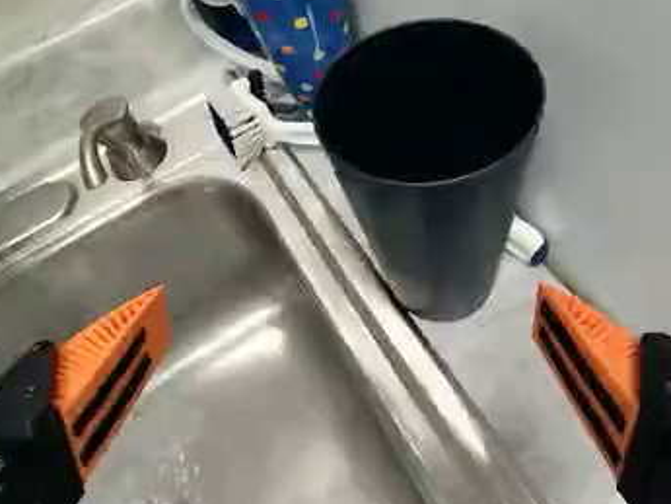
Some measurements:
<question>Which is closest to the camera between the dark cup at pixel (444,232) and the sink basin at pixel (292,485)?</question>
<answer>the dark cup</answer>
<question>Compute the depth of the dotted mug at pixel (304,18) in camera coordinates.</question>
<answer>approximately 0.314 meters</answer>
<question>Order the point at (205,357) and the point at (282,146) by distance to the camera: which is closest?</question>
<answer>the point at (282,146)</answer>
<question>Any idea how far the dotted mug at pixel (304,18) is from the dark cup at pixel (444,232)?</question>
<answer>approximately 0.216 meters</answer>
